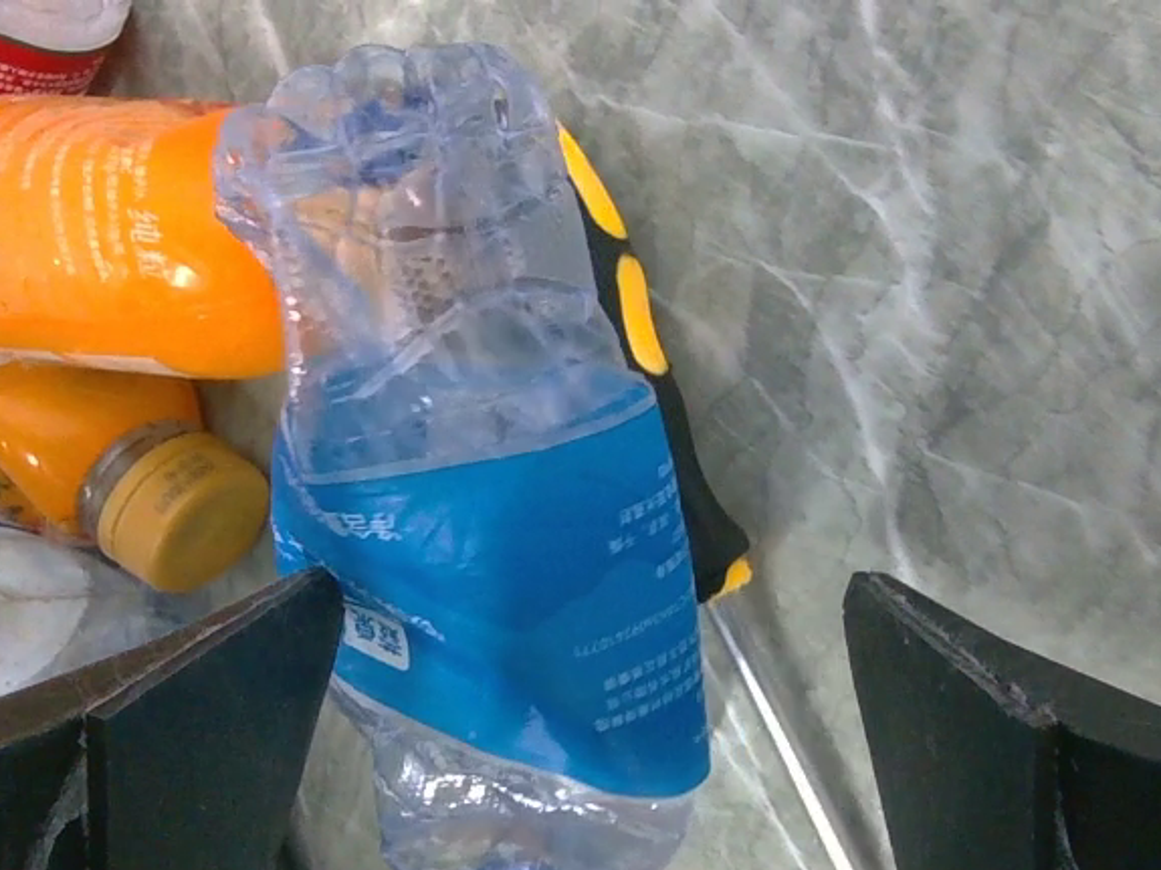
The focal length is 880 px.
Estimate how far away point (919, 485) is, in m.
0.156
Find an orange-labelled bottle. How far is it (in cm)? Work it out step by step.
Location: (73, 253)
Edge pixels: (83, 363), (93, 99)
Span in the image = √((93 - 83)² + (363 - 99)²) = 264 px
True span ≈ 5.5 cm
Distance from the camera = focal length · true span / span in the image = 880 · 5.5 / 264 = 18.3 cm
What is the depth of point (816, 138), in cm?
15.4
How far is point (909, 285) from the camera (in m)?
0.151
